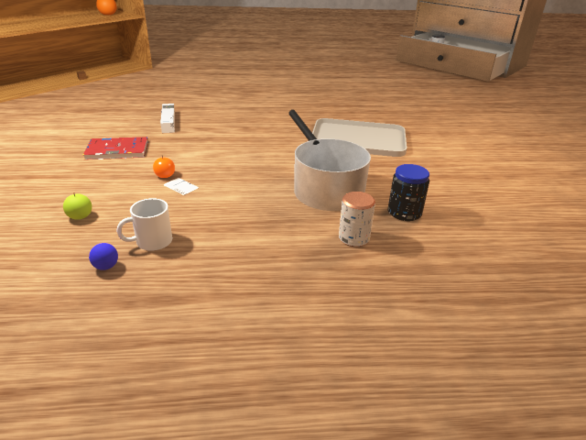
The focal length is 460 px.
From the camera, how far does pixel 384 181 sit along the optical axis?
1328 mm

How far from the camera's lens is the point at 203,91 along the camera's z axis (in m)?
1.943

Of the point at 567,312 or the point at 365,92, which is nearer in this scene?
the point at 567,312

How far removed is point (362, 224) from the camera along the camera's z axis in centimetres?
102.0

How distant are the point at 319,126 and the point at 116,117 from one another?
2.427 feet

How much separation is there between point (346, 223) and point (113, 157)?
78.7 centimetres

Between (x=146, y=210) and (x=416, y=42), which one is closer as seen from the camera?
(x=146, y=210)

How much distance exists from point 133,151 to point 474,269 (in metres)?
1.025

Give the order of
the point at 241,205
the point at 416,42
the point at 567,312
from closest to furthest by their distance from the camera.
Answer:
the point at 567,312 < the point at 241,205 < the point at 416,42

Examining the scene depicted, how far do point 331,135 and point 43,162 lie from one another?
916 millimetres

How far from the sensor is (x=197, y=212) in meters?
1.161

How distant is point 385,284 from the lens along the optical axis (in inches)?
37.52

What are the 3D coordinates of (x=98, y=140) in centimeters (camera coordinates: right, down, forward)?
(-62.2, -25.3, 145.9)

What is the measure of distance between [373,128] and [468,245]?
0.700m

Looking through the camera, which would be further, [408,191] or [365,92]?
[365,92]

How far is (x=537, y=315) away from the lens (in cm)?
89.1

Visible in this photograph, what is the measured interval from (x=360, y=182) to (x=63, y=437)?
82.6cm

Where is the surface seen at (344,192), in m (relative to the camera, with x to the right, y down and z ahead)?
(0.131, -0.069, 1.158)

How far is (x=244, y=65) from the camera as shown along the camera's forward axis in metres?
2.289

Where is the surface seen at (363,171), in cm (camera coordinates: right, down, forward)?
(18.0, -12.2, 116.0)

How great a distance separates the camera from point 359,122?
165.7 cm

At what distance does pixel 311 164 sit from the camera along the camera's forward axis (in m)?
1.309

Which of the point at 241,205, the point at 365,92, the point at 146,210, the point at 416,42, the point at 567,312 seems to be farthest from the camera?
the point at 416,42
